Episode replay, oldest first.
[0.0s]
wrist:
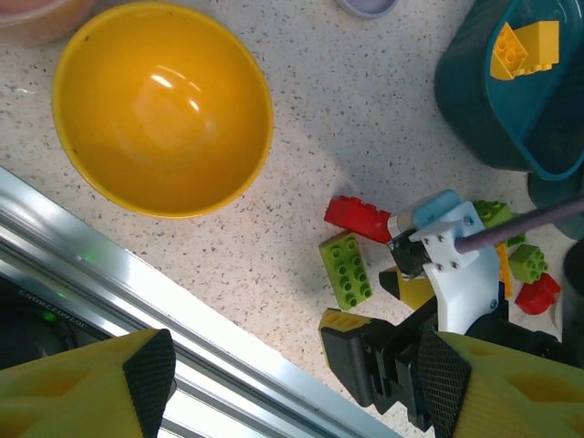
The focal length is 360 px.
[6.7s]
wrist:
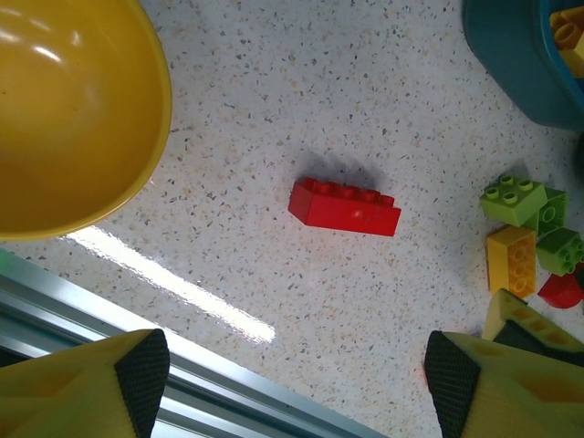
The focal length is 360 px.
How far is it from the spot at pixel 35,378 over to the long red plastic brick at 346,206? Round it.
7 inches.
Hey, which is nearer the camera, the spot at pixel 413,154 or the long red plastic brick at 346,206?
The long red plastic brick at 346,206.
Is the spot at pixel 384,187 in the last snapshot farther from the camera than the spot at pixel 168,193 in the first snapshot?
Yes.
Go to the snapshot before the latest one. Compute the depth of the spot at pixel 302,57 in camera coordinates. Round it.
11 inches.
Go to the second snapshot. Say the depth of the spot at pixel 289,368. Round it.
11 inches.
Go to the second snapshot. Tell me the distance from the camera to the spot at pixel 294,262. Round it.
10 inches.
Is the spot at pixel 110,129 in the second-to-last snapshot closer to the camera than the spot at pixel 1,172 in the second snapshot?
No.
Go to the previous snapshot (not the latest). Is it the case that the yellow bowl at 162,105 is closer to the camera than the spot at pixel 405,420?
Yes.
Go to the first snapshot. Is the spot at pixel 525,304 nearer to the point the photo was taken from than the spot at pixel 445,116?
No.
